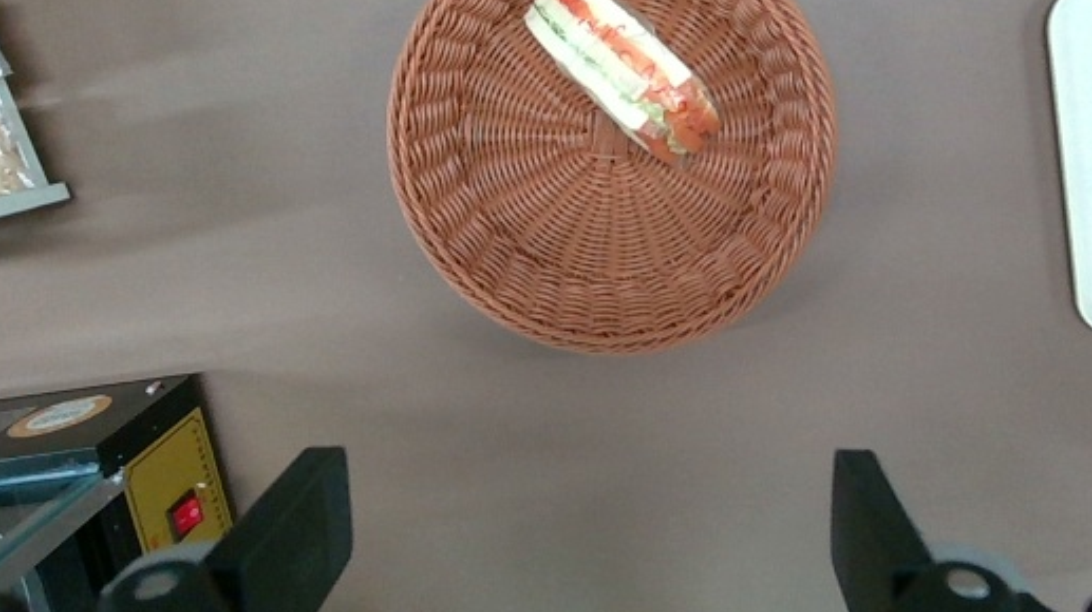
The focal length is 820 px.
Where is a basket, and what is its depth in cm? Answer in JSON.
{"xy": [598, 250], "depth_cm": 59.5}
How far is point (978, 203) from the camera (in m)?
0.599
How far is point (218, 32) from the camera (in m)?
0.575
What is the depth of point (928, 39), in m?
0.577
